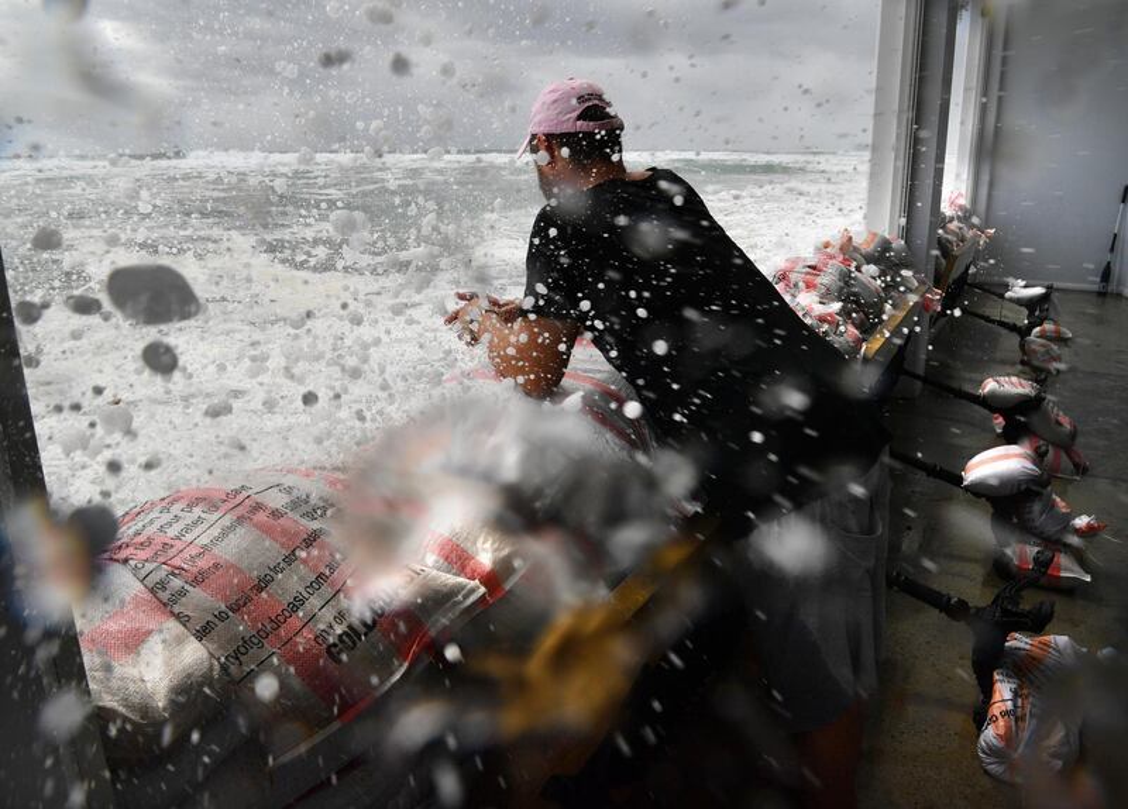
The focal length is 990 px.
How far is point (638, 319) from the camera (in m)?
1.74
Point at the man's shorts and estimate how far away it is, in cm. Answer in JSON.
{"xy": [821, 602], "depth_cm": 194.4}
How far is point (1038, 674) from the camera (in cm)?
228.1
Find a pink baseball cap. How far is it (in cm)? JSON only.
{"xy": [568, 110], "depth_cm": 182.5}
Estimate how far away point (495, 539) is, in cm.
178.0
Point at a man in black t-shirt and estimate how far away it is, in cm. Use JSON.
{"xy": [677, 322], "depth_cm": 176.0}
